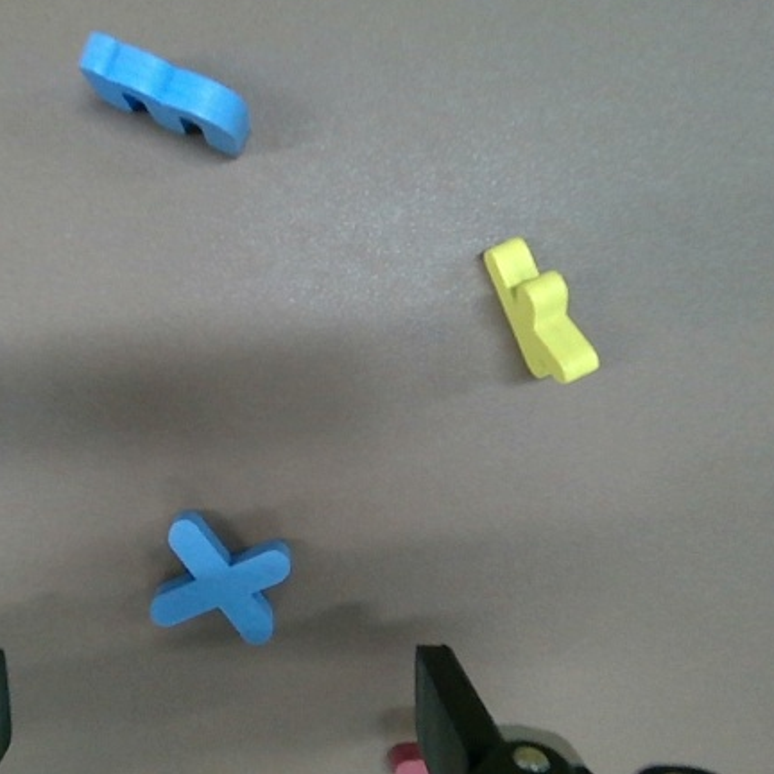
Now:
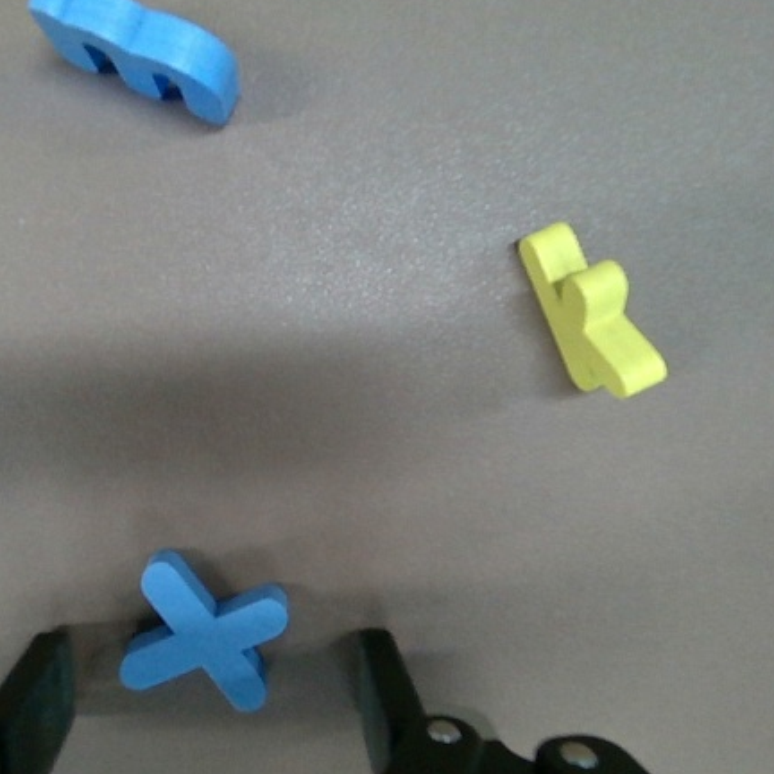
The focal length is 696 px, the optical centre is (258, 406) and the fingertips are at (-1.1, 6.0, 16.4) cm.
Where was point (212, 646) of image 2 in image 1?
[227, 590]
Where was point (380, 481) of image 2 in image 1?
[368, 453]
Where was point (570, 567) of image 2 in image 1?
[527, 525]
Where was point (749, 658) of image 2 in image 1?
[677, 601]
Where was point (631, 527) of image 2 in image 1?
[578, 492]
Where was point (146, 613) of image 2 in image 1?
[172, 563]
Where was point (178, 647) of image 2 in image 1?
[199, 591]
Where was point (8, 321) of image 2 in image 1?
[56, 319]
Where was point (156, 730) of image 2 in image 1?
[180, 660]
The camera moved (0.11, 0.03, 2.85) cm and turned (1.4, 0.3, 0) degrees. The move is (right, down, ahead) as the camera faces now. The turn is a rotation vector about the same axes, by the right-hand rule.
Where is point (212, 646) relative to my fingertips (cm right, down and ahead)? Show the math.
In image 1: (227, 590)
Lens distortion: small
With the camera's turn undone = (227, 590) rotated by (-1.4, -0.3, 0) degrees = (223, 608)
Disparity in y = 608 − 646 = -38 px
Pixels from centre = 608 − 406 = 202 px
Depth = (focal length × move down − pixels from centre × move ahead) ÷ disparity = (696 × 0.03 − 202 × 2.85) ÷ (-38) = (20.88 − 575.7) ÷ (-38) = -554.82 ÷ (-38) = 14.6 cm
Right of the camera = (x − centre x) × depth ÷ focal length = (212 − 258) × 14.6 ÷ 696 = -1.0 cm
Down from the camera = (y − centre y) × depth ÷ focal length = (646 − 406) × 14.6 ÷ 696 = 5.0 cm
Offset = (right, down, depth) − fingertips = (-1.0, 5.0, 14.6) − (-1.1, 6.0, 16.4) = (0.1, -1.0, -1.8) cm
Is that point where the fingertips would close? maybe
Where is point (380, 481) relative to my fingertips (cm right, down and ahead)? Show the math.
In image 1: (368, 453)
Lens distortion: small
With the camera's turn undone = (368, 453) rotated by (-1.4, -0.3, 0) degrees = (364, 470)
Disparity in x = 364 − 380 = -16 px
Pixels from centre = 364 − 258 = 106 px
Depth = (focal length × move right − pixels from centre × move ahead) ÷ disparity = (696 × 0.11 − 106 × 2.85) ÷ (-16) = (76.56 − 302.1) ÷ (-16) = -225.54 ÷ (-16) = 14.1 cm
Right of the camera = (x − centre x) × depth ÷ focal length = (380 − 258) × 14.1 ÷ 696 = 2.5 cm
Down from the camera = (y − centre y) × depth ÷ focal length = (481 − 406) × 14.1 ÷ 696 = 1.5 cm
Offset = (right, down, depth) − fingertips = (2.5, 1.5, 14.1) − (-1.1, 6.0, 16.4) = (3.6, -4.5, -2.3) cm
Is that point where the fingertips would close? no
